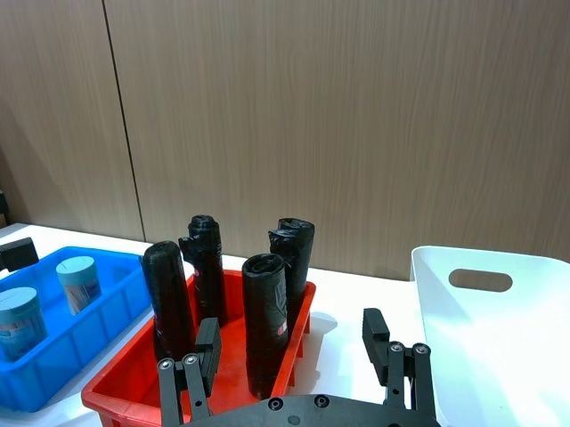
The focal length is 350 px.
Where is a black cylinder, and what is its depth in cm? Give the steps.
Position in the image: (262, 270)
Opposite edges: (246, 327), (286, 325)
Apparent size = sqrt((286 - 246)^2 + (327 - 325)^2) = 40 px
Actual size ≈ 4.1 cm
Depth = focal length * actual size / apparent size = 350 * 4.1 / 40 = 35.9 cm
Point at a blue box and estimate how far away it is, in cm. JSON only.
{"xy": [32, 378], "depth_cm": 35.9}
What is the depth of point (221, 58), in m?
0.577
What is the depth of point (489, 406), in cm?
37.9
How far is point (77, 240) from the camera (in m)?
0.778
